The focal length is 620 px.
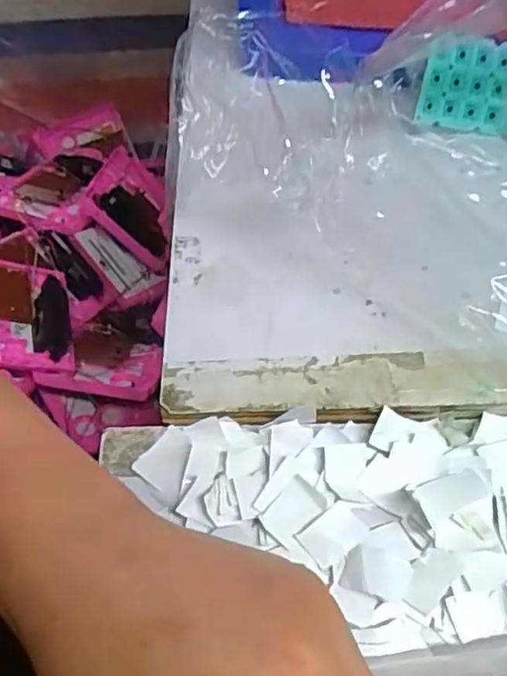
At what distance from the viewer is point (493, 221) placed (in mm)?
360

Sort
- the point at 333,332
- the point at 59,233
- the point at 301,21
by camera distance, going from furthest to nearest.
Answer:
the point at 59,233
the point at 301,21
the point at 333,332

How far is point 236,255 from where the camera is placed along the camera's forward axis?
0.35 metres

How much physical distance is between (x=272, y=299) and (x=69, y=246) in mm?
557

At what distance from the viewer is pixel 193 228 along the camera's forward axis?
36.6 centimetres

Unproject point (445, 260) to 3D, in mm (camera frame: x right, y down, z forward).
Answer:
(107, -43, 345)

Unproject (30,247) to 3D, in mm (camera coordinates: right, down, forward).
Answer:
(-273, -110, 785)

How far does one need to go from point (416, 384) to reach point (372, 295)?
0.193 ft

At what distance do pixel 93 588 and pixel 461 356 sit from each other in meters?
0.21

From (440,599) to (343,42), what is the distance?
331 millimetres

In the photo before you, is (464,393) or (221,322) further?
(221,322)

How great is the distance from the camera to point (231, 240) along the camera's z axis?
1.181ft

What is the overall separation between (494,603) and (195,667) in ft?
0.52

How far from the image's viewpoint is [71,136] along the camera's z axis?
1.05 m

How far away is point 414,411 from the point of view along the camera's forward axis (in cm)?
30.0

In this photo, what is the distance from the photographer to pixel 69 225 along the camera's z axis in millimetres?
831

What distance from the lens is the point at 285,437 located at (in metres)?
0.30

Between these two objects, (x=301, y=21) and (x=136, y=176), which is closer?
(x=301, y=21)

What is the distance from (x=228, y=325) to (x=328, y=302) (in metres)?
0.06

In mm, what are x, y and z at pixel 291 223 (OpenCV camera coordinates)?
(22, -64, 355)

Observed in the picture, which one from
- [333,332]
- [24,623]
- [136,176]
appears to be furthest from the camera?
[136,176]

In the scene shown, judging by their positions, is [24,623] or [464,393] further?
[464,393]

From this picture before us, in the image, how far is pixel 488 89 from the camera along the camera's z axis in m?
0.39
